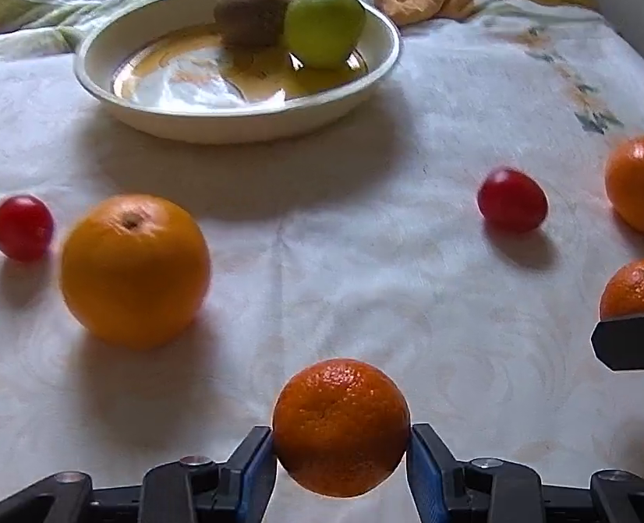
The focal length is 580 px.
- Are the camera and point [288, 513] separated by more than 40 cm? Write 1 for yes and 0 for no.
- 0
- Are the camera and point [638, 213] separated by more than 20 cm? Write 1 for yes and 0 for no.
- 1
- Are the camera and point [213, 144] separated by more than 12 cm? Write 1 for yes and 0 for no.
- 1
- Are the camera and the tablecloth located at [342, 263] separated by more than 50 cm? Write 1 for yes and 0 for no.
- 0
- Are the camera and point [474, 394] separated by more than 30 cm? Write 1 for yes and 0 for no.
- 0
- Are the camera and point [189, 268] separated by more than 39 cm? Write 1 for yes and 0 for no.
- 0
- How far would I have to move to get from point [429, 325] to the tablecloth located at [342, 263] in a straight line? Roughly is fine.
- 5 cm
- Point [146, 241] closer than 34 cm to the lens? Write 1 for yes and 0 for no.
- 1
